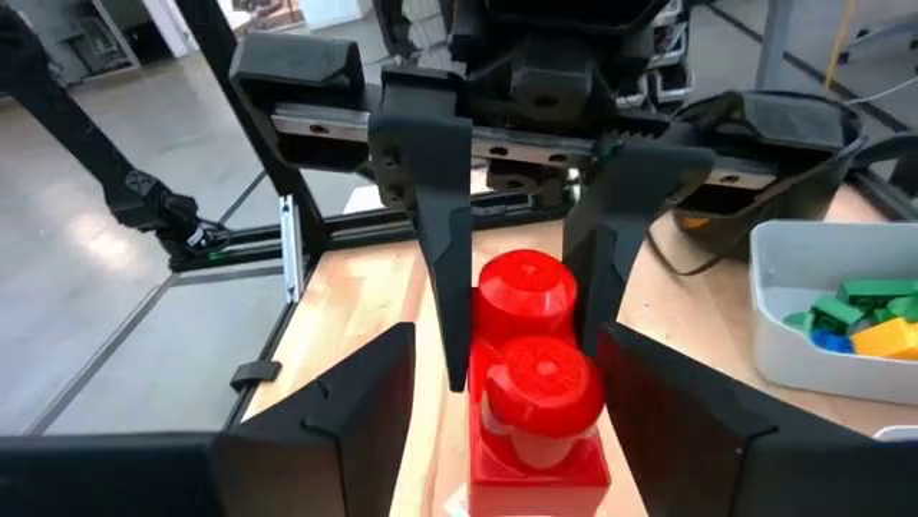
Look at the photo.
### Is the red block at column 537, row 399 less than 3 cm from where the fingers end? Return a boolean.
true

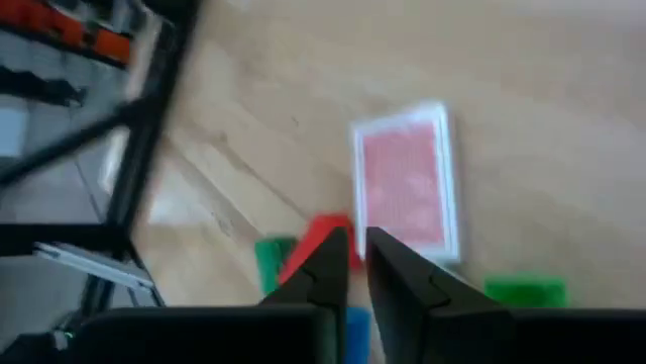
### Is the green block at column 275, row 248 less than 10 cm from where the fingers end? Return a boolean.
false

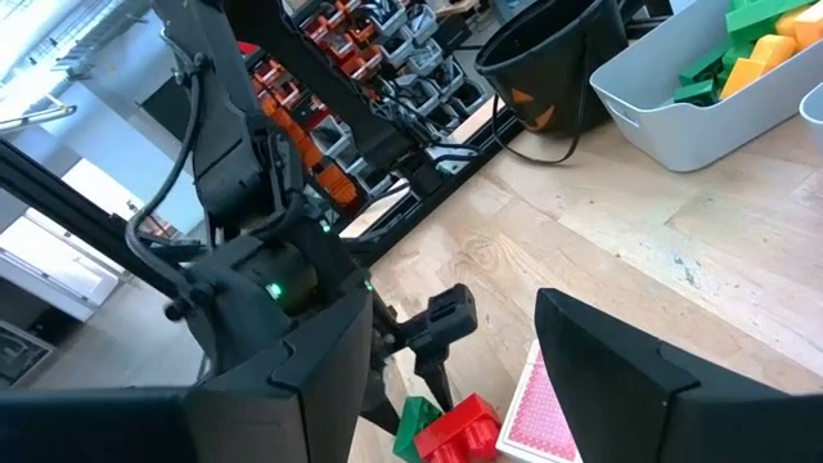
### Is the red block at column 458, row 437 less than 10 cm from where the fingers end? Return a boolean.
false

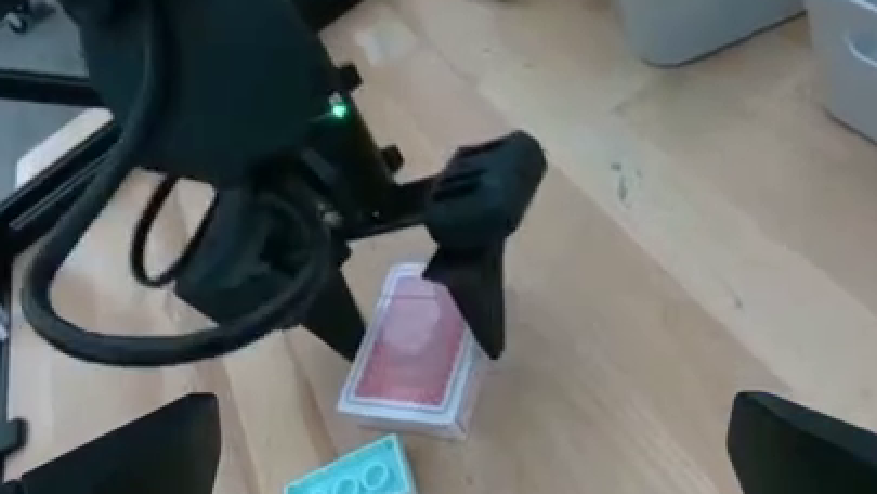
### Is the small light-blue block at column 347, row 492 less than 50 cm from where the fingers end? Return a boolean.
true

